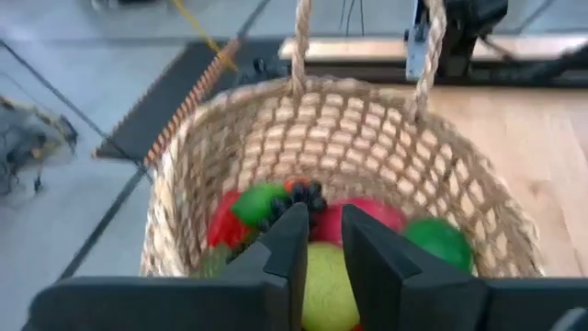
Question: If I'm looking through this camera, how far away is the pear at 323,299? I need it in m.
Answer: 0.235

Question: More than 0.1 meters between the camera and the spot at pixel 379,267? True or false?
Answer: False.

Question: Which is nearest the camera out of the spot at pixel 155,249 and the spot at pixel 270,139?
Answer: spot at pixel 155,249

Question: What distance separates the spot at pixel 103,25 from the camera? I need it in m.
Answer: 3.568

Question: How far are the spot at pixel 446,94 and the pear at 323,299 from each other? I need it in m.
Answer: 0.470

